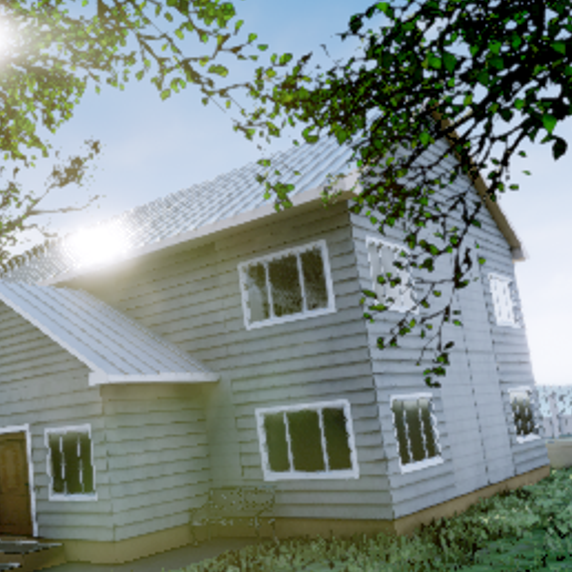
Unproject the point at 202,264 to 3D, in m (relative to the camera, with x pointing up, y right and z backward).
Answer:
(0.41, -1.88, -15.32)

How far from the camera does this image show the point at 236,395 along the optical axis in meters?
14.6

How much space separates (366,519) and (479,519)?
195 centimetres

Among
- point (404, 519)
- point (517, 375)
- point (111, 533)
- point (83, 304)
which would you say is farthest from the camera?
point (517, 375)

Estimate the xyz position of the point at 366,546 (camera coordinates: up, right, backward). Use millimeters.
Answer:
(-4413, 1241, -12320)

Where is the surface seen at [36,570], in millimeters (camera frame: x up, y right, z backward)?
(-5212, -4502, -11954)

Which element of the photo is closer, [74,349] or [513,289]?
[74,349]

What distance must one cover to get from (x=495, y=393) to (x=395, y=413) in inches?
224

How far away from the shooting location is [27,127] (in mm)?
12176

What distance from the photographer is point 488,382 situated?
725 inches

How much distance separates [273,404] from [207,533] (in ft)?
9.89

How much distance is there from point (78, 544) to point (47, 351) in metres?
3.74

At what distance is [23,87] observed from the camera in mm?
11428

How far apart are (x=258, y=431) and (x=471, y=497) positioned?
490 centimetres

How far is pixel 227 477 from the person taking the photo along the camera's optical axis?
572 inches

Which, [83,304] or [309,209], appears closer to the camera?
[309,209]

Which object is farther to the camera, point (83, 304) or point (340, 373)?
point (83, 304)

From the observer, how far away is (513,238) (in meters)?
22.1

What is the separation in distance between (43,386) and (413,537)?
7374 millimetres

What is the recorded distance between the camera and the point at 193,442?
47.4 ft

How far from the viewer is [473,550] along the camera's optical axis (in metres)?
11.2

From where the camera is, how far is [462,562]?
425 inches

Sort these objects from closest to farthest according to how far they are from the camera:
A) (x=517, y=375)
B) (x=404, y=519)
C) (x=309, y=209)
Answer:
(x=404, y=519) → (x=309, y=209) → (x=517, y=375)
